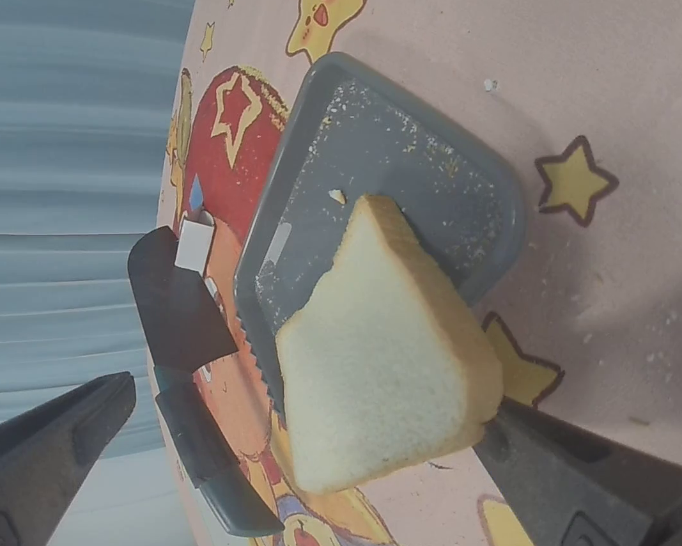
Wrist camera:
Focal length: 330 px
Report the depth value at pixel (x=6, y=369). No need to be exact.
Answer: Approx. 115 cm
What's the spatial distance between pixel (x=6, y=369) and pixel (x=496, y=109)? No need to be exact.
Answer: Approx. 207 cm
From the camera, how far is pixel (x=472, y=185)? No need to be exact.
Answer: Approx. 9 cm
What is the distance between the camera and pixel (x=422, y=383)? No need to be exact.
Answer: Approx. 7 cm
How far from the camera would you say pixel (x=484, y=377) is? No need to be exact.
Answer: Approx. 7 cm
Let me check the distance from pixel (x=422, y=383) to pixel (x=39, y=81). No need to be exact.
Answer: Approx. 99 cm
Let me know the depth of pixel (x=496, y=109). No need to be exact.
Answer: Approx. 8 cm
Tell me the distance between the camera and pixel (x=21, y=26). No need to be exact.
Answer: Approx. 40 cm
